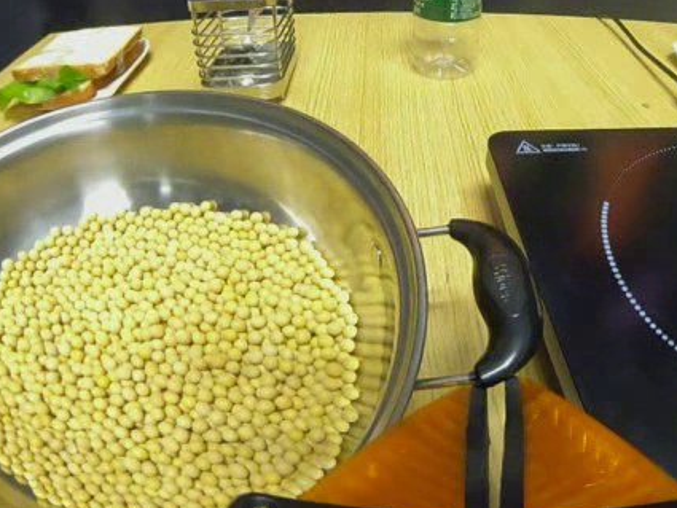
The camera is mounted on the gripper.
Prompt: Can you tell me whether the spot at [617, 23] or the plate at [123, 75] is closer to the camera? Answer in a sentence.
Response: Comparing the spot at [617, 23] with the plate at [123, 75], the nearer to the camera is the plate at [123, 75].

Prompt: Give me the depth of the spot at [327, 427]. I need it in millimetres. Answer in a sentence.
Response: Measured from the camera, the spot at [327, 427] is 196 millimeters away.

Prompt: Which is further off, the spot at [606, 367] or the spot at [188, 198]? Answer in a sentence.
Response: From the camera's viewpoint, the farther of the spot at [606, 367] and the spot at [188, 198] is the spot at [188, 198].

